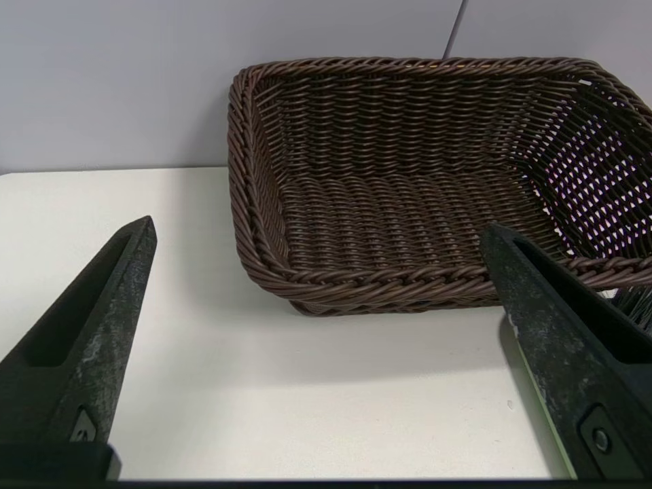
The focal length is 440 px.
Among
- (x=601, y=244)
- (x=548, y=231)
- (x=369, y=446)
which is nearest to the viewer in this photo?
(x=369, y=446)

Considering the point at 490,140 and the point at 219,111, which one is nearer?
the point at 219,111

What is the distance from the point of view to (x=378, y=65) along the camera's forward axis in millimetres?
332

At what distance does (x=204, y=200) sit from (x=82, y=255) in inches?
4.31

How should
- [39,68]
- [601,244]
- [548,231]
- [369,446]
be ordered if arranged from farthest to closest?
[548,231]
[601,244]
[39,68]
[369,446]

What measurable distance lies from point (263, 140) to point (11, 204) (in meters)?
0.23

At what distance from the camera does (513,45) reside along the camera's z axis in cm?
35.0

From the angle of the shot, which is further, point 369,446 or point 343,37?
point 343,37

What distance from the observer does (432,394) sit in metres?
0.30

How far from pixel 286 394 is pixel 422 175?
0.23m

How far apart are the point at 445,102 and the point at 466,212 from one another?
0.09 metres

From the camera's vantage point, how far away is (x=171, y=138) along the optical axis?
0.37 m

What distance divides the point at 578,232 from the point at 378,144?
173mm

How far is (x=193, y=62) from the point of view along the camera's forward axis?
0.32m

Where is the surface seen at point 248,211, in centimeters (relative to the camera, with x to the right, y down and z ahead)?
(-4.4, -1.9, 24.6)

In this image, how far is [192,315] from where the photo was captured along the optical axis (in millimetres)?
311

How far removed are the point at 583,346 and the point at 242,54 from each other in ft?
1.01

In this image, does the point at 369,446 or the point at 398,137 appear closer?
the point at 369,446

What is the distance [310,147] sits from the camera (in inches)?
14.66

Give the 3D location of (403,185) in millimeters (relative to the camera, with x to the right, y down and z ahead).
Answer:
(67, -52, 395)

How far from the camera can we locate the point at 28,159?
0.37m

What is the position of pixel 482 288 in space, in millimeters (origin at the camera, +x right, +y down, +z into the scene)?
(80, 23, 234)

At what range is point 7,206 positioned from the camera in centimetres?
35.0
